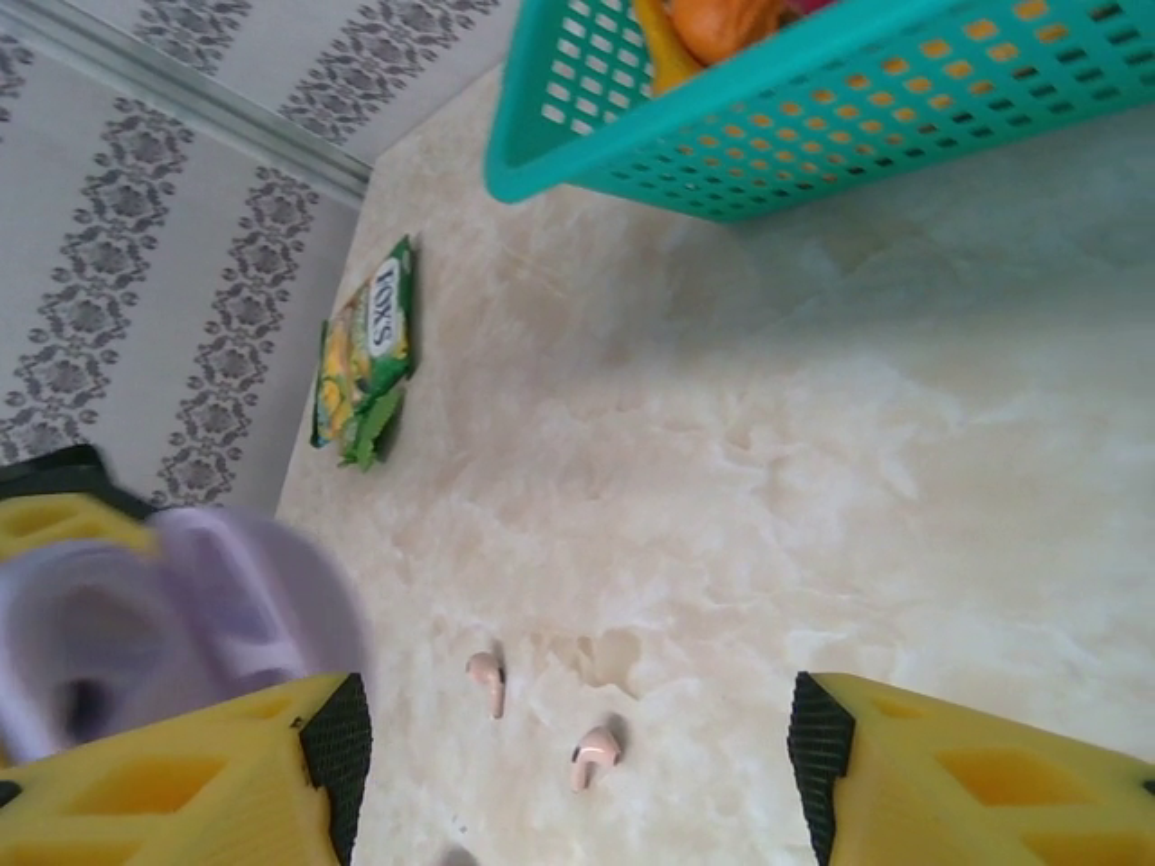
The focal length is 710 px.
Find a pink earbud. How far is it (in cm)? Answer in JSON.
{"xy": [488, 672], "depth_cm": 35.6}
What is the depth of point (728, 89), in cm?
18.3
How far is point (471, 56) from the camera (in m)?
0.590
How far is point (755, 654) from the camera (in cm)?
25.2
